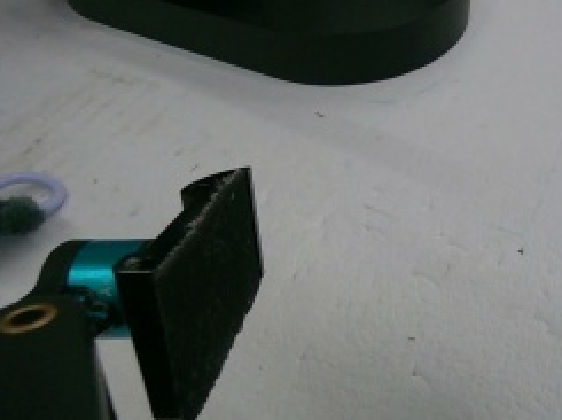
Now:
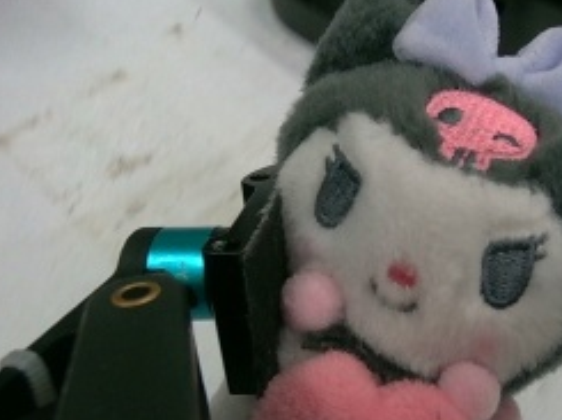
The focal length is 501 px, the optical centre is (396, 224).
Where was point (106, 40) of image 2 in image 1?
out of view
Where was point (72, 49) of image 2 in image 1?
out of view
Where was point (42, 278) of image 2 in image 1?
out of view
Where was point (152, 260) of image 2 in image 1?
on the gripper
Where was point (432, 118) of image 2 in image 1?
out of view
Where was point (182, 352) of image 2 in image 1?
on the gripper
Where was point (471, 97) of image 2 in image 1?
out of view
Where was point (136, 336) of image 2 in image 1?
on the gripper
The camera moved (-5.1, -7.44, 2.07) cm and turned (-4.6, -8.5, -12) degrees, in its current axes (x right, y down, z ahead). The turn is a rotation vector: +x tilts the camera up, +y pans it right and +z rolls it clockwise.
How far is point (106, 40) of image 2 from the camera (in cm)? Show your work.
In image 1: out of view, so can't triangulate
Depth: about 31.2 cm
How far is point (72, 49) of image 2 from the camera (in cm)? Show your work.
In image 1: out of view, so can't triangulate
Depth: about 30.8 cm
